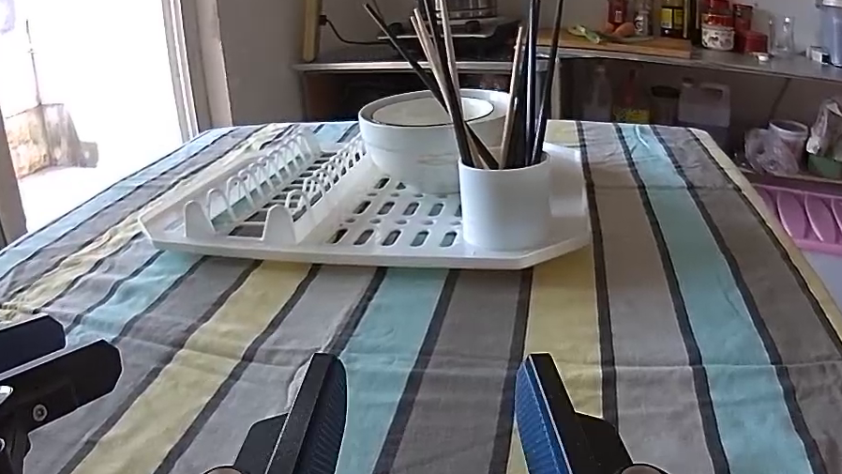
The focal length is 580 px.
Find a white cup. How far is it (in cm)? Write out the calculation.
Position in the image: (505, 204)
Opposite edges: (461, 210), (551, 203)
Size in the image = sqrt((551 - 461)^2 + (210 - 203)^2) = 90 px
Actual size ≈ 6.5 cm
Distance = focal length * actual size / size in the image = 580 * 6.5 / 90 = 41.9 cm
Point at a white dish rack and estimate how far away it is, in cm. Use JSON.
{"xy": [240, 221], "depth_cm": 50.0}
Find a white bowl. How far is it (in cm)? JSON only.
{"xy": [407, 132], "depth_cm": 48.4}
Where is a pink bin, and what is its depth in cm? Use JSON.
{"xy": [839, 237], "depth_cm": 118.8}
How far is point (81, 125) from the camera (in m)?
2.93
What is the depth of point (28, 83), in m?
2.98
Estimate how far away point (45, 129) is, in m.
3.19
